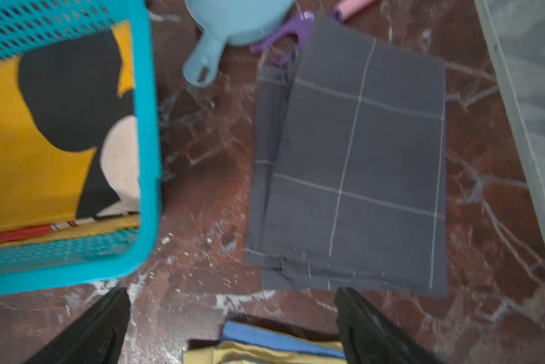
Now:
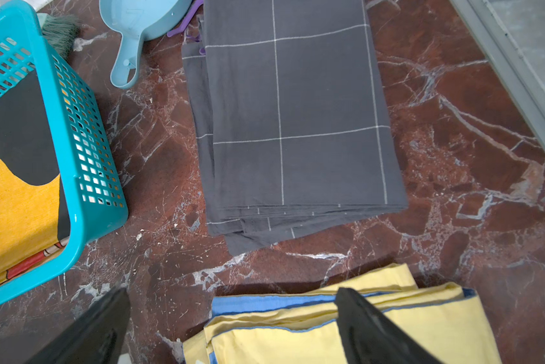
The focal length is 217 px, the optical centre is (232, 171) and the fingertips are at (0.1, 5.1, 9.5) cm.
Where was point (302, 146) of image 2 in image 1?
[360, 207]
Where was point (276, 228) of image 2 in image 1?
[315, 277]
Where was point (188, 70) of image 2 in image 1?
[261, 91]
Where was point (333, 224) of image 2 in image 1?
[367, 287]
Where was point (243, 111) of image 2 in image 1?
[311, 153]
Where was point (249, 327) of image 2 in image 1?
[259, 361]
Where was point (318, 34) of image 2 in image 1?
[399, 108]
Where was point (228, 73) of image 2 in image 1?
[309, 112]
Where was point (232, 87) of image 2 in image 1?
[308, 127]
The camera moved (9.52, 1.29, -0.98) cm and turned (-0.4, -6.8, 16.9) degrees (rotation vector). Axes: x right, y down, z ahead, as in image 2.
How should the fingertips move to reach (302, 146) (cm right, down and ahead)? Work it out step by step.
In image 1: (360, 207)
Lens distortion: small
Corrected for the turn = (360, 207) rotated by (0.4, 6.8, -16.9) degrees = (402, 162)
Shift in x = 402 - 302 = 100 px
Pixels from centre = 402 - 232 = 170 px
Depth = (focal length × move right - pixels from centre × move ahead) / shift = (217 × 9.52 - 170 × (-0.98)) / 100 = (2065.84 - (-166.6)) / 100 = 2232.44 / 100 = 22.3 cm
Right of the camera ≈ 7.3 cm
Down from the camera ≈ -2.4 cm
Offset = (right, down, depth) - fingertips = (7.3, -2.4, 22.3) - (0.1, 5.1, 9.5) = (7.2, -7.5, 12.8) cm
Between the fingers? no
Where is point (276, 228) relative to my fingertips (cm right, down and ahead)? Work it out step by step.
In image 1: (315, 277)
Lens distortion: small
Corrected for the turn = (315, 277) rotated by (0.4, 6.8, -16.9) degrees = (375, 248)
Shift in x = 375 - 276 = 99 px
Pixels from centre = 375 - 232 = 143 px
Depth = (focal length × move right - pixels from centre × move ahead) / shift = (217 × 9.52 - 143 × (-0.98)) / 99 = (2065.84 - (-140.14)) / 99 = 2205.98 / 99 = 22.3 cm
Right of the camera ≈ 4.6 cm
Down from the camera ≈ 5.5 cm
Offset = (right, down, depth) - fingertips = (4.6, 5.5, 22.3) - (0.1, 5.1, 9.5) = (4.5, 0.4, 12.8) cm
Between the fingers? no
